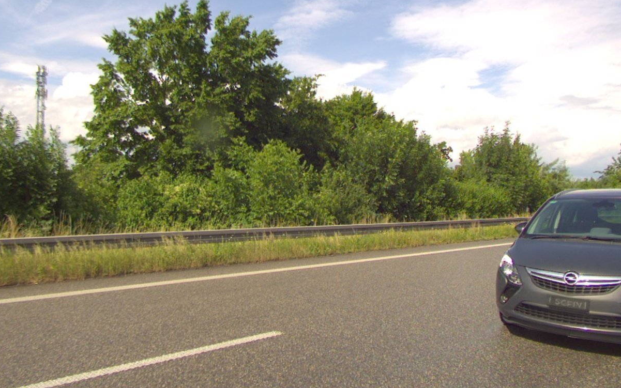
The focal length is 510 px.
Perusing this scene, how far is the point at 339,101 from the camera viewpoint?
89.9 feet

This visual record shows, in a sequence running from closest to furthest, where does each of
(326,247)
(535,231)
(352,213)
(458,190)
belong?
(535,231) < (326,247) < (352,213) < (458,190)

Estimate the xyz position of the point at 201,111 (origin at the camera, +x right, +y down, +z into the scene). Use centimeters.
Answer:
(-431, -314, 2002)

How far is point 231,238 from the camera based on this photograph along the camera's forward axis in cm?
1246

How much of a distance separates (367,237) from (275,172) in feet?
12.2

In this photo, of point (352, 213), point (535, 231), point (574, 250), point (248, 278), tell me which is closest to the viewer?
point (574, 250)

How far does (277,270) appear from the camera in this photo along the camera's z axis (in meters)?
10.5

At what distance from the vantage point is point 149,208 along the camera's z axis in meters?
14.9

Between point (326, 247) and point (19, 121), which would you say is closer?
point (19, 121)

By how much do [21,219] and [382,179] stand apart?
16.1 m

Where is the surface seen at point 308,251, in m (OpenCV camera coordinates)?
(-0.06, 1.46, 13.61)

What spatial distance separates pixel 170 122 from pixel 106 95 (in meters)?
3.27

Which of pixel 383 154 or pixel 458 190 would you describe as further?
pixel 458 190

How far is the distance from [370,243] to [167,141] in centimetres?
1013

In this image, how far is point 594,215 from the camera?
25.0 feet

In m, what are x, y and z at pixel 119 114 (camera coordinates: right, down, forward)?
(-7.97, -3.18, 20.73)

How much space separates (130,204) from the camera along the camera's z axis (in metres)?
14.9

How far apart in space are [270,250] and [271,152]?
5839mm

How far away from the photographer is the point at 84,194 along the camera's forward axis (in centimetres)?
1346

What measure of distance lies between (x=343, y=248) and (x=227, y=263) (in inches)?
165

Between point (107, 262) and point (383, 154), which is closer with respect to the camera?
point (107, 262)

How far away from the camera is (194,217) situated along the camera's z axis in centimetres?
1518

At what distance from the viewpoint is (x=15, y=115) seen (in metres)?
11.7
